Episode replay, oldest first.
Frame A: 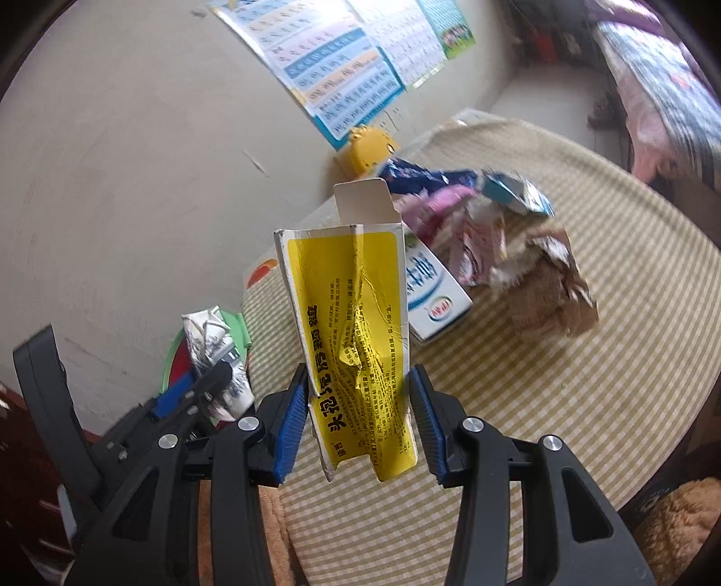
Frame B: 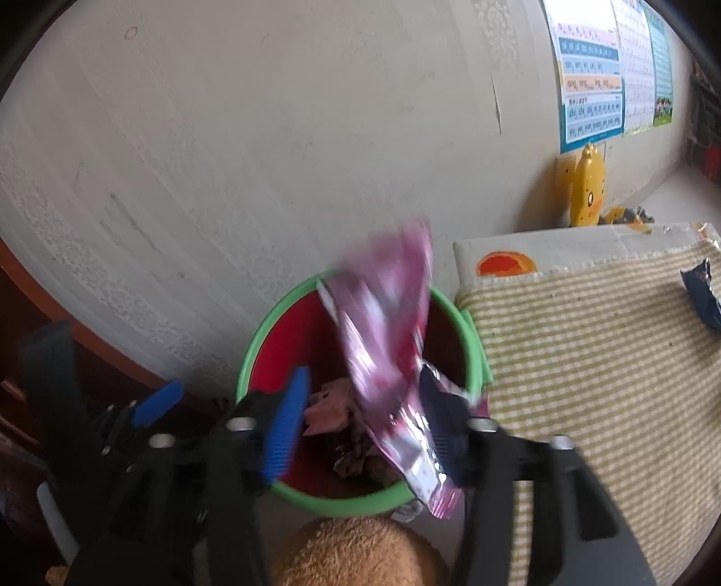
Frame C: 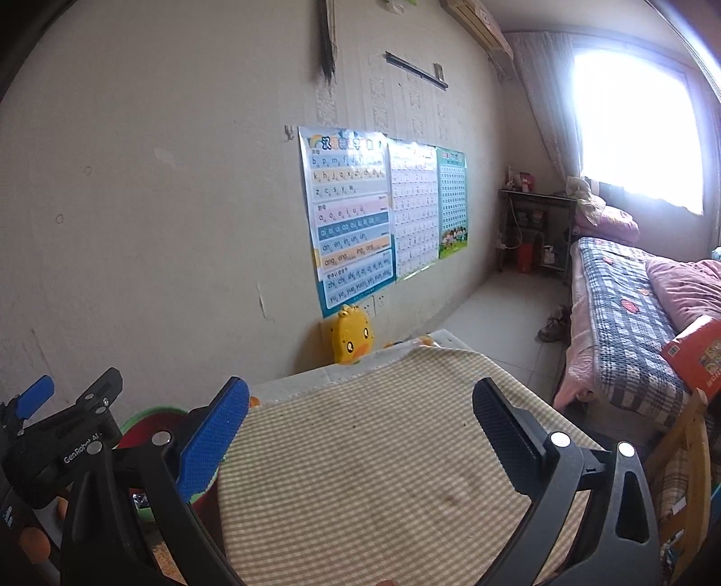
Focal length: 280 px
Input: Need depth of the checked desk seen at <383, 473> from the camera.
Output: Around 32.8 cm.
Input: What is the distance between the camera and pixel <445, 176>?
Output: Around 126.5 cm.
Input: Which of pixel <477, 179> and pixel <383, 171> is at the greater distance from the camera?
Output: Pixel <477, 179>.
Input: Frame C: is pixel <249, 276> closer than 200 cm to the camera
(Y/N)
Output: Y.
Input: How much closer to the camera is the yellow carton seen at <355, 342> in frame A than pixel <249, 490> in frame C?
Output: 20.3 cm.
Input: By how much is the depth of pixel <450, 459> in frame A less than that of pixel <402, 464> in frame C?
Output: 27.5 cm.
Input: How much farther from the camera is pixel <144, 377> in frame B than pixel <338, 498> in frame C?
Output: 8.1 cm.
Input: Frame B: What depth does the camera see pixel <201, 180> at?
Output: Around 29.8 cm.
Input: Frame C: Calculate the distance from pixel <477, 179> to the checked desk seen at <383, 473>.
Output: Around 181.8 cm.
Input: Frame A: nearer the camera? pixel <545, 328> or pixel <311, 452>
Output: Pixel <545, 328>.
